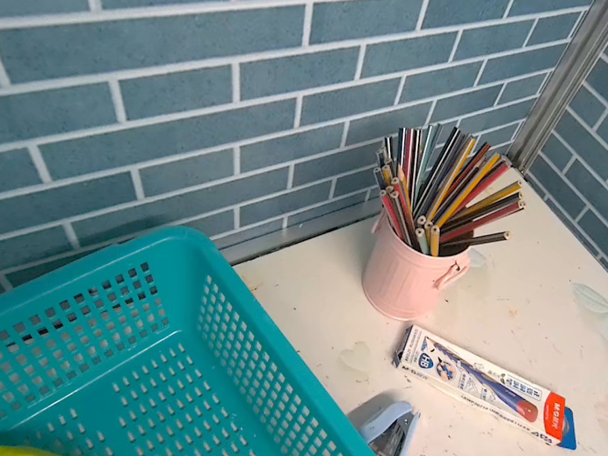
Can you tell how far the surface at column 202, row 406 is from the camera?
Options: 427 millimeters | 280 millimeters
427 millimeters

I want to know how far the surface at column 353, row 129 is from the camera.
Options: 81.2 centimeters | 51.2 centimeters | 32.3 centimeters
51.2 centimeters

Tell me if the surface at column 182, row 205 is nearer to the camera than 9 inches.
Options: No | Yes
No

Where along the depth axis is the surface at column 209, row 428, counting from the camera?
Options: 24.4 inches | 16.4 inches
16.4 inches

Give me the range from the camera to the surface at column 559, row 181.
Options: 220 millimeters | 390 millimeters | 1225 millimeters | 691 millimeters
691 millimeters

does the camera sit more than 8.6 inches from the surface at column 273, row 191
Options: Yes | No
Yes

